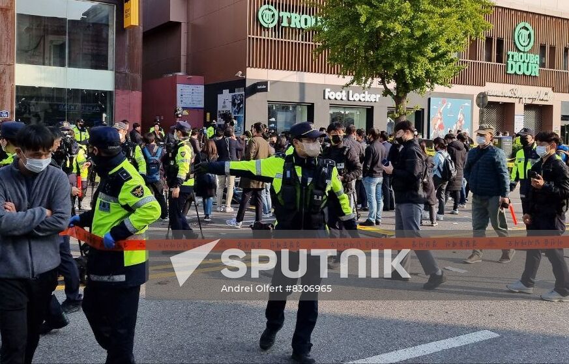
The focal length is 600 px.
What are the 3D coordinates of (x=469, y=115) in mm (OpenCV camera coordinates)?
(10498, -3771, 34281)

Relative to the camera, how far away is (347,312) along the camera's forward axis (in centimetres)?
635

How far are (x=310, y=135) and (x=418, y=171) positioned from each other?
9.41 ft

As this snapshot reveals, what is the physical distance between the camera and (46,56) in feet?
78.5

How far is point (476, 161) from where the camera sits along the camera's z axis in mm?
8805

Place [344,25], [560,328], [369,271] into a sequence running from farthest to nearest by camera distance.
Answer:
[344,25]
[369,271]
[560,328]

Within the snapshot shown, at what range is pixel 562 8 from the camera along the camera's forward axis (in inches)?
1495

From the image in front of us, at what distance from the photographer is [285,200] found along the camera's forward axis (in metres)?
5.07

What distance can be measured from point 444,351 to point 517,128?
33.2 metres

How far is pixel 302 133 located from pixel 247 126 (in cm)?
2272

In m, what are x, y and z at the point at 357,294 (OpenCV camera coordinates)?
(0.86, 1.33, 7.11)

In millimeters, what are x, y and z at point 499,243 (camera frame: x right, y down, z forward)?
(2730, 778, 7672)

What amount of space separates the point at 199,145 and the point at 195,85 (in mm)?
15406

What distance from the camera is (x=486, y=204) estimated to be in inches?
344

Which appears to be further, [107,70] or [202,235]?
[107,70]

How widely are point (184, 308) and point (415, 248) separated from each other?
2.65 meters

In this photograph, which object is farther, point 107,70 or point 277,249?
point 107,70

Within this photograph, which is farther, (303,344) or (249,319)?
(249,319)

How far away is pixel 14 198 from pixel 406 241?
4520 millimetres

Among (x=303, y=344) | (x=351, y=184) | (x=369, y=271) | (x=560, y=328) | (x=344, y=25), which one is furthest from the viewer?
(x=344, y=25)

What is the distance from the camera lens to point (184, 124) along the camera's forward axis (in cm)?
1002

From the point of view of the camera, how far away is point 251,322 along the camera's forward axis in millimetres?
5930

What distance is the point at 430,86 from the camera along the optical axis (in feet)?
76.7
